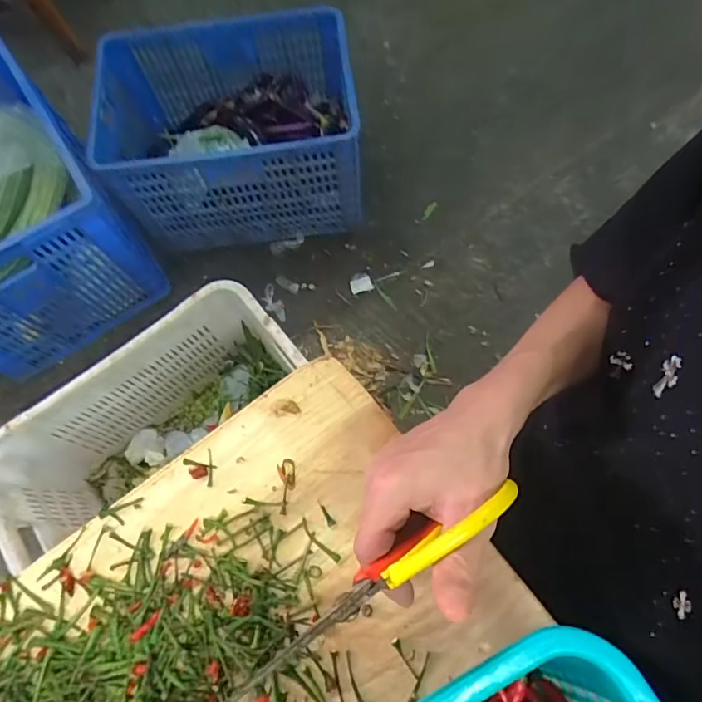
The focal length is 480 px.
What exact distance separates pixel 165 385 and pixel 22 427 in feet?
0.951

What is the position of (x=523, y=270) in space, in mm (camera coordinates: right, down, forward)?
(450, -210, 1241)

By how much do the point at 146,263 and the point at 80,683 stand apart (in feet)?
3.282

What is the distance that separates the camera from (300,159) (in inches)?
43.15

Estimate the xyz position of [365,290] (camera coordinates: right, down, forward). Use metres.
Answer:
(0.041, -0.167, 1.307)

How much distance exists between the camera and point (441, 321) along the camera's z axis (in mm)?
1242

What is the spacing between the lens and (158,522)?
0.394 m

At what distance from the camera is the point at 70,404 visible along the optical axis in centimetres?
95.1

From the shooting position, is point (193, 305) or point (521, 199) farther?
point (521, 199)

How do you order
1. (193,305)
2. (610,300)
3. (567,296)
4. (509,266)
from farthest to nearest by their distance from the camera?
(509,266)
(193,305)
(567,296)
(610,300)

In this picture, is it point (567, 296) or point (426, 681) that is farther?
point (567, 296)

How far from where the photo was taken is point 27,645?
0.368m

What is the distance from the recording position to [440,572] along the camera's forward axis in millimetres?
247

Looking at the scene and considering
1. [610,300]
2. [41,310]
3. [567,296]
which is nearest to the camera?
[610,300]

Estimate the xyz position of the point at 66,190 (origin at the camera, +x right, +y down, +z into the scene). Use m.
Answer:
(-0.642, -0.362, 1.070)

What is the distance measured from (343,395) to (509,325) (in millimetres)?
896

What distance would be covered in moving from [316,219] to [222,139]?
1.062 ft

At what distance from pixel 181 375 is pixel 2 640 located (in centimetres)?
78.7

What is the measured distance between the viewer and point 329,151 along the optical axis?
1.081 m

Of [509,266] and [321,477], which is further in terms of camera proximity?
[509,266]

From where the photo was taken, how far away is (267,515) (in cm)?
39.2

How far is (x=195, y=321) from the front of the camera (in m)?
1.022

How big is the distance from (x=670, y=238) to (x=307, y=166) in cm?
96.2
